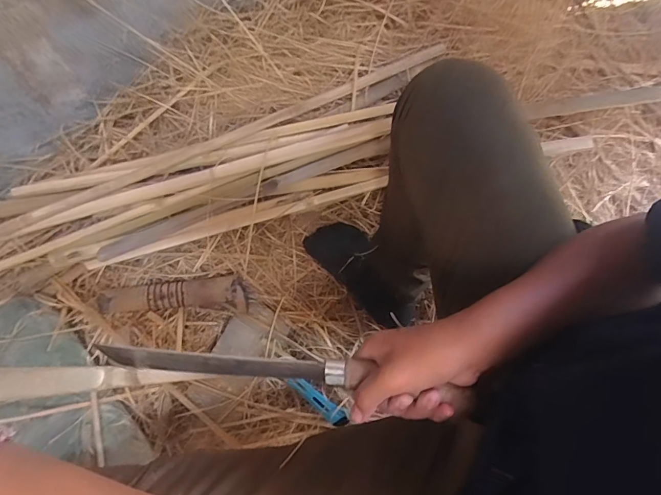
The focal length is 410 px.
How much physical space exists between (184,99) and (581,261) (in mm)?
737

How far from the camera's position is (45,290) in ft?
2.627

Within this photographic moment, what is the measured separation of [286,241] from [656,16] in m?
1.086

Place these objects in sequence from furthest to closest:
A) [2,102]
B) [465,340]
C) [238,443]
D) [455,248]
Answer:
[2,102]
[238,443]
[455,248]
[465,340]

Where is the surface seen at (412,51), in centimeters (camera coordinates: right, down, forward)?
(15.5, -37.4, 78.2)

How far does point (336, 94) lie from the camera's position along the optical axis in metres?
0.787

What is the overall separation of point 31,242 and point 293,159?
0.582m

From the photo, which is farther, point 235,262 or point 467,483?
point 235,262

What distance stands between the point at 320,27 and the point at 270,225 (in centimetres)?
38.6

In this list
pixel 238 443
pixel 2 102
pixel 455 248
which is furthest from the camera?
pixel 2 102

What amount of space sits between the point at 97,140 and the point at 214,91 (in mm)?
286

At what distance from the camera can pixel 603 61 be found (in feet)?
3.133

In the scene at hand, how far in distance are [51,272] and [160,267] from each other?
0.225 metres

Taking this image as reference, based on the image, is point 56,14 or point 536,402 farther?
point 56,14

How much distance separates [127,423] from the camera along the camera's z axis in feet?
2.289

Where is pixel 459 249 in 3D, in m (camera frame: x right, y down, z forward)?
(0.147, 0.002, 0.467)

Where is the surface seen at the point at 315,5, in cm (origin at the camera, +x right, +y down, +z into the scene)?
(-2.8, -45.5, 77.2)

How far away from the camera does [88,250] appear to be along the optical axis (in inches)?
31.23

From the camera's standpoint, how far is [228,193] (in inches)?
29.73

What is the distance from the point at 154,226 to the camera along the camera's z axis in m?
0.786

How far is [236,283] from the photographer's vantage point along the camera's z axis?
73.4 cm

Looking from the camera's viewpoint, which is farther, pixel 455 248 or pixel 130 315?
pixel 130 315

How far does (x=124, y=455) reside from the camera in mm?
656
